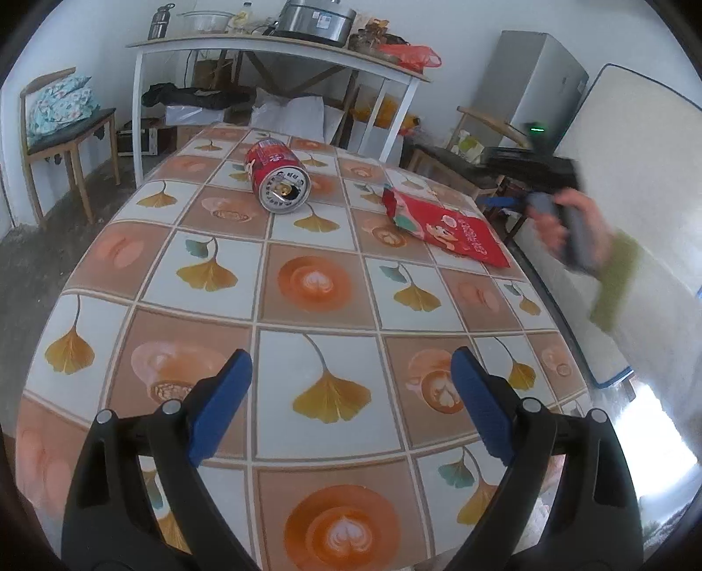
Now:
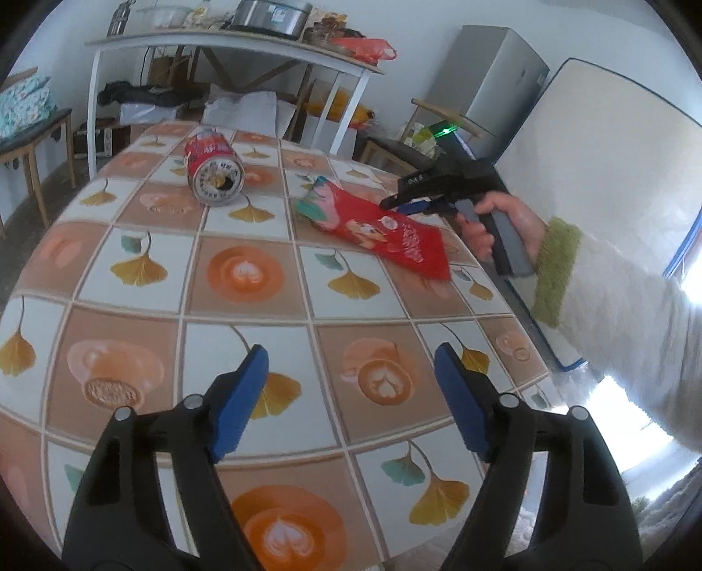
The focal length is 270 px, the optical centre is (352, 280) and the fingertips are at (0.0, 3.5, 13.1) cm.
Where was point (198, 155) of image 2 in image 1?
[263, 163]
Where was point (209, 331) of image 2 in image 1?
[283, 339]
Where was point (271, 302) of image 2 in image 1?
[341, 312]
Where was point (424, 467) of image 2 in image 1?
[474, 472]
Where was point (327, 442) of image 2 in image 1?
[392, 446]
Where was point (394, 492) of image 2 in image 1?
[446, 494]
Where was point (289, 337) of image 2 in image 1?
[359, 346]
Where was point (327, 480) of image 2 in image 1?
[390, 481]
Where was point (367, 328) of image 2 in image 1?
[429, 340]
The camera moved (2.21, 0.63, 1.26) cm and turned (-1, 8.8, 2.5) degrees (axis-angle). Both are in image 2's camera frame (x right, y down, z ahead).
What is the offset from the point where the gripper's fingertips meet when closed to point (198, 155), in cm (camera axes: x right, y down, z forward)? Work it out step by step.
In image 1: (263, 163)
Lens distortion: too large to triangulate
Depth ~ 22.4 cm
Right of the camera ~ -16.0 cm
Down from the camera ~ -12.9 cm
From the fingertips = (right, down, depth) - fingertips = (-16.0, -12.9, 22.4) - (0.0, 3.5, 13.1) = (-16.0, -16.4, 9.3) cm
Would the fingertips close on that exact spot? no
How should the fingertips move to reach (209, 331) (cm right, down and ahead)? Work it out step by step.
In image 1: (283, 339)
Lens distortion: too large to triangulate
Depth ~ 16.3 cm
Right of the camera ~ -9.7 cm
Down from the camera ~ 3.5 cm
From the fingertips = (right, down, depth) - fingertips = (-9.7, 3.5, 16.3) - (0.0, 3.5, 13.1) = (-9.7, 0.0, 3.2) cm
Would the fingertips close on that exact spot? no
